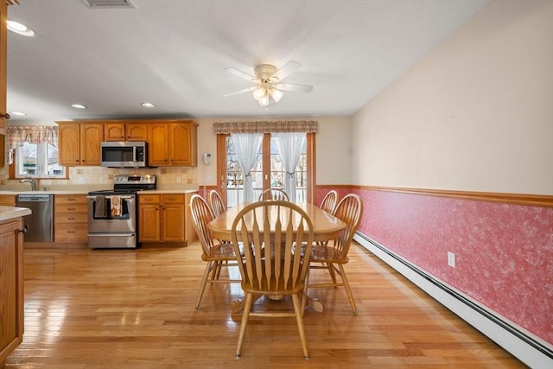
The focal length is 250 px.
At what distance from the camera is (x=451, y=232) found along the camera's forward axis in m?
1.95

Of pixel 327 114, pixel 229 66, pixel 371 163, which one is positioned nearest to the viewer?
pixel 229 66

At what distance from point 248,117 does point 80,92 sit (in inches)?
90.8

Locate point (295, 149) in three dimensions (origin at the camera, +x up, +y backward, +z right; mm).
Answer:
(628, -4387, 330)

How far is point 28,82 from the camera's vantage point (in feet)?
9.21

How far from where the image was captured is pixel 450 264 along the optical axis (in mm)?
1946

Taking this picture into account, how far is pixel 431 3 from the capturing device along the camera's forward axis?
1.58 m

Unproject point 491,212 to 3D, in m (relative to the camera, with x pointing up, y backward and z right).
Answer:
(-0.18, -1.59, 1.38)

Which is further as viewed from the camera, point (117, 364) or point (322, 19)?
point (322, 19)

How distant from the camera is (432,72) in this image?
7.14 feet

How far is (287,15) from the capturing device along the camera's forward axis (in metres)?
1.69

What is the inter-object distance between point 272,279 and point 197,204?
0.99 meters

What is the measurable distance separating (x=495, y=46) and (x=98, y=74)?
342 centimetres

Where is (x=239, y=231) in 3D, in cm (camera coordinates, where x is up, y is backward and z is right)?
(-27, -145, -22)

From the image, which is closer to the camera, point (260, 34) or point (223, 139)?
point (260, 34)

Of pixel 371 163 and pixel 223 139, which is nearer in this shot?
pixel 371 163

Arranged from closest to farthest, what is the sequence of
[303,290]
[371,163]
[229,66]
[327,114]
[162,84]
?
[303,290]
[229,66]
[162,84]
[371,163]
[327,114]

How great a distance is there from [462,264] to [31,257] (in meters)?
4.85

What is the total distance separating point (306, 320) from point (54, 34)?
289cm

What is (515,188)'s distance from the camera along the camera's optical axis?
1433 mm

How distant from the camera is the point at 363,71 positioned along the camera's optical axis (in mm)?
2564

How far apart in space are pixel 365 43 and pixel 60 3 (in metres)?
2.18

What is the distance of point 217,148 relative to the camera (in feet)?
14.4
